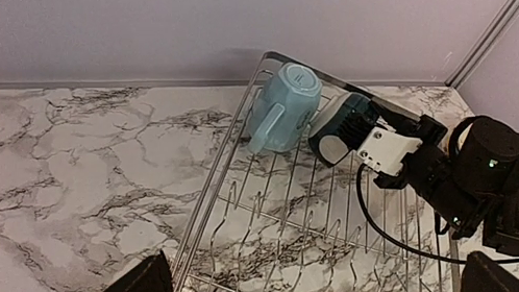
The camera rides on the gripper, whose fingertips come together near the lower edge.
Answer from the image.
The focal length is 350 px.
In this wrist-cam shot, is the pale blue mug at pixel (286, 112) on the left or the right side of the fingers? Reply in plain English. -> I'd say left.
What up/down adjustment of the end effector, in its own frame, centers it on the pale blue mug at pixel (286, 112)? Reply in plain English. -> It's 0.117 m down.
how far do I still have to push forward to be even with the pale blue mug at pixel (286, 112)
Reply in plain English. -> It's 0.333 m.
